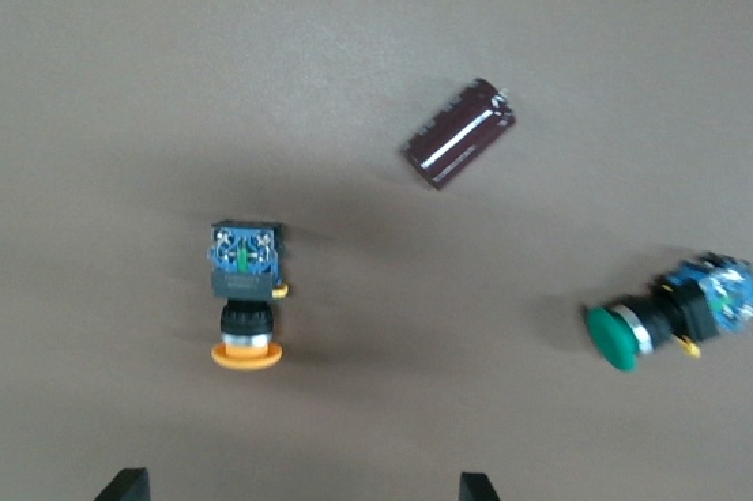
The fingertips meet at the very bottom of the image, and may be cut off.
my fingertips and the yellow button at (245, 308): how far apart? I need it in millimetres. -> Around 139 mm
